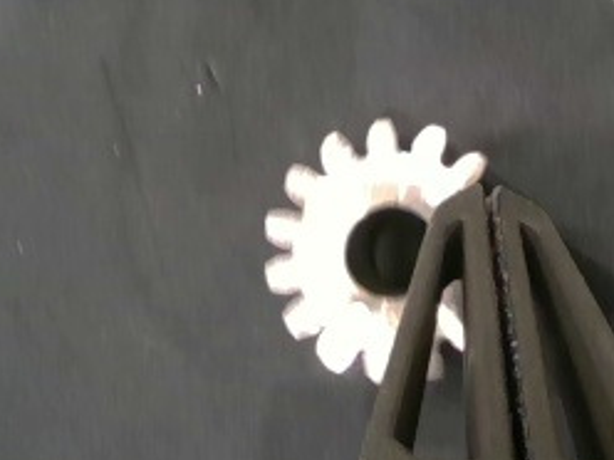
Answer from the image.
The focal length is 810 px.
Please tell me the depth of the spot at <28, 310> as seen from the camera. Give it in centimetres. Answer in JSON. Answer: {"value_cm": 17.0}
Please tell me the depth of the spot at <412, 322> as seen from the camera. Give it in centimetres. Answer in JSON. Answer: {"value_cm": 10.0}
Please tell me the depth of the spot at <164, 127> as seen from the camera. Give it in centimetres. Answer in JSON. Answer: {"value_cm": 16.3}
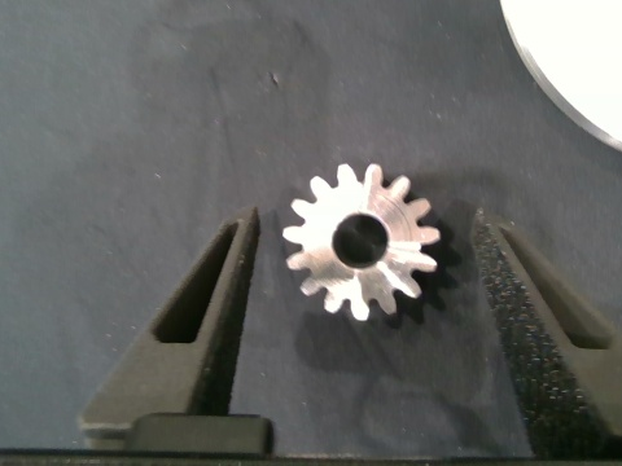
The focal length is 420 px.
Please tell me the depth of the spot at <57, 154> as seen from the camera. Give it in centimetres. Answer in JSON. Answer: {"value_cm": 15.4}
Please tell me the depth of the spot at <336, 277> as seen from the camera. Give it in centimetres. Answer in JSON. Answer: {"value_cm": 11.7}
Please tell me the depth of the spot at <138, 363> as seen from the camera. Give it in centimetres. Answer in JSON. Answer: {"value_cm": 7.3}
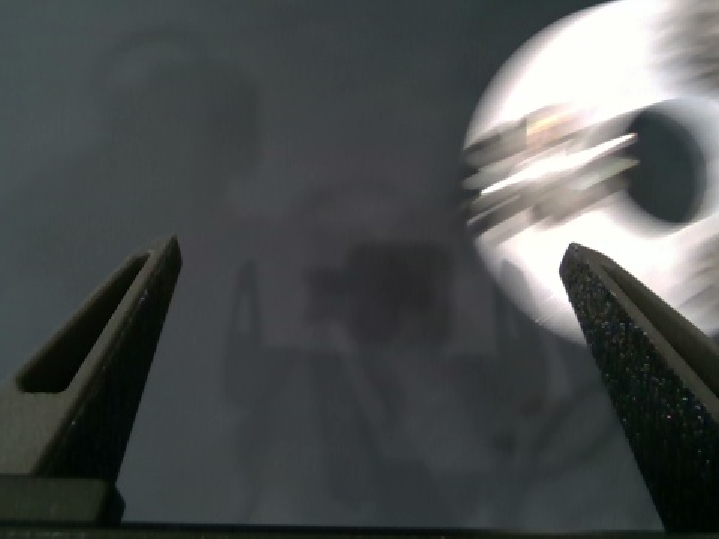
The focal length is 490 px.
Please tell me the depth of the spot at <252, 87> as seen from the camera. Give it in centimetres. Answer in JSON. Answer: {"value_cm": 20.5}
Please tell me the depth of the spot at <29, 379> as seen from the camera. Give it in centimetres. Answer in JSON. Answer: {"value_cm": 7.5}
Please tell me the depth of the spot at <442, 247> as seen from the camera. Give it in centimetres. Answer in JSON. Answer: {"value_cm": 20.8}
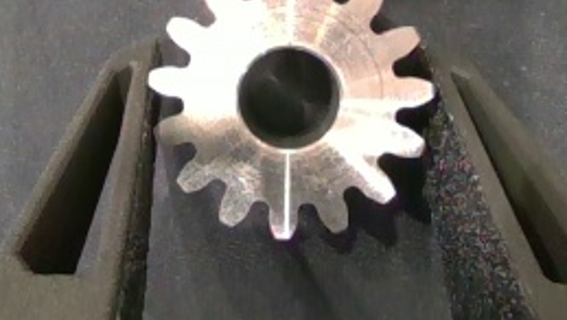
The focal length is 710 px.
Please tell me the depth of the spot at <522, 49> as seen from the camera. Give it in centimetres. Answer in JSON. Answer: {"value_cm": 12.9}
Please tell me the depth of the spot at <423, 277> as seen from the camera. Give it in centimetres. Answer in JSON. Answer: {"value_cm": 13.6}
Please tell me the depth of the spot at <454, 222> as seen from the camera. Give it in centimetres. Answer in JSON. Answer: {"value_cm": 10.6}
